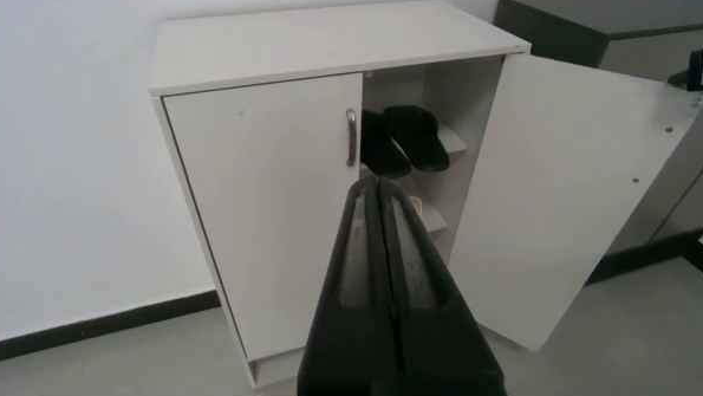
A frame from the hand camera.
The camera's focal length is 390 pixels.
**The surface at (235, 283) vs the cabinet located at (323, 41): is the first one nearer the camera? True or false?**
false

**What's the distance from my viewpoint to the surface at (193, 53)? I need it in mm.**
466 mm

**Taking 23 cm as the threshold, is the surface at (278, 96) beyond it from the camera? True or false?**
true

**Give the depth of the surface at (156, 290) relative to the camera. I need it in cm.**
92.2 cm

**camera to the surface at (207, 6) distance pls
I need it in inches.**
23.8 in

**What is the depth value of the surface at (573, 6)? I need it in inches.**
27.2 in

